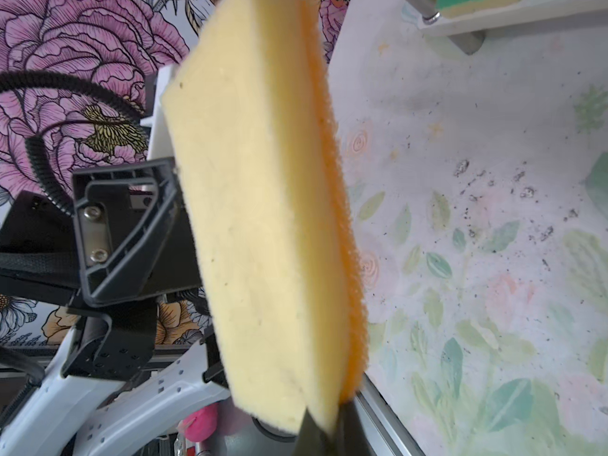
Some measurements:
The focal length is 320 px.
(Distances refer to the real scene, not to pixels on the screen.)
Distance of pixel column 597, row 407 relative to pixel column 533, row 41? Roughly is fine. about 28 cm
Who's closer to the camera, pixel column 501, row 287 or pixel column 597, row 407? pixel column 597, row 407
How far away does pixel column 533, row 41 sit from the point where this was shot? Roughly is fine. about 27 cm
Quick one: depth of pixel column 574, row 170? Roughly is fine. about 22 cm
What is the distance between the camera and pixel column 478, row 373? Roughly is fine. about 26 cm
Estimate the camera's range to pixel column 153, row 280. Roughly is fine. about 19 cm
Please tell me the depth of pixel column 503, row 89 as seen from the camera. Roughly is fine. about 28 cm
